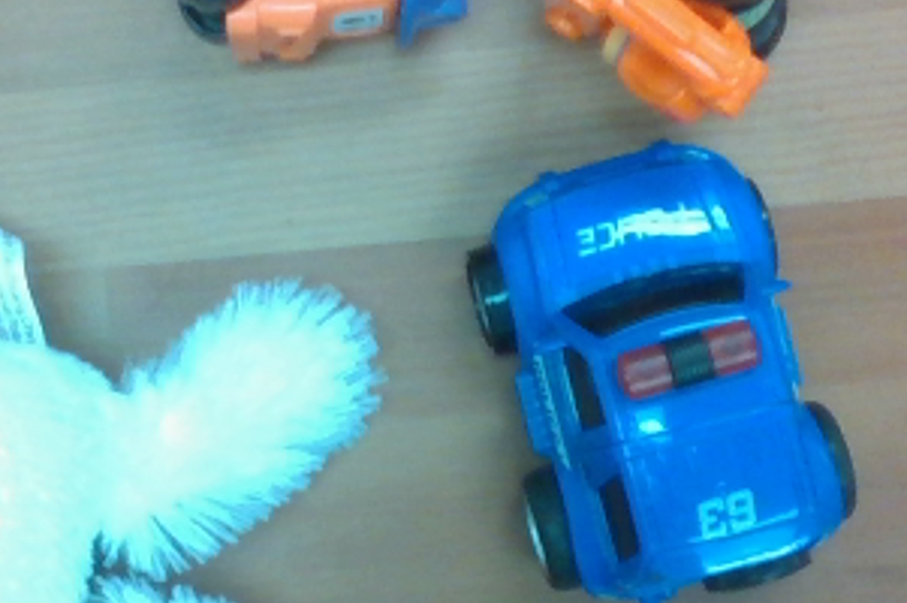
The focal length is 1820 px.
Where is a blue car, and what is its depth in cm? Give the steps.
Location: (625, 272)
Edges: (595, 164), (717, 590)
Apparent size = √((717 - 595)² + (590 - 164)²) = 443 px
Real size ≈ 9.7 cm
Distance = focal length · real size / apparent size = 1820 · 9.7 / 443 = 39.9 cm
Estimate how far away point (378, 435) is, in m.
0.43
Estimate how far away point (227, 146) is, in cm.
43.1
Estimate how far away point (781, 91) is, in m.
0.43
